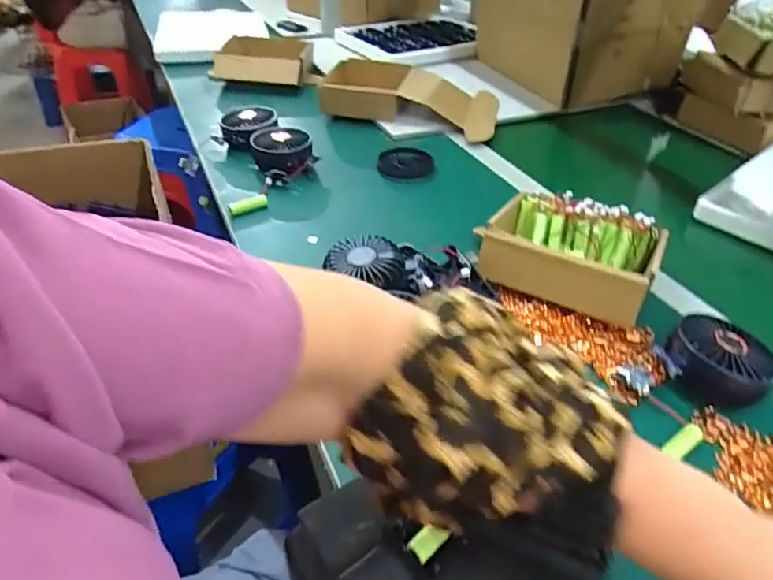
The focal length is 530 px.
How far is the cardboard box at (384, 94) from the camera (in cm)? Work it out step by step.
Edge pixels: (320, 82), (497, 117)
Actual span ≈ 33.2 cm
Span in the image = √((497 − 320)² + (117 − 82)²) = 180 px
Depth = focal length × actual span ÷ span in the image = 530 × 33.2 ÷ 180 = 97.8 cm
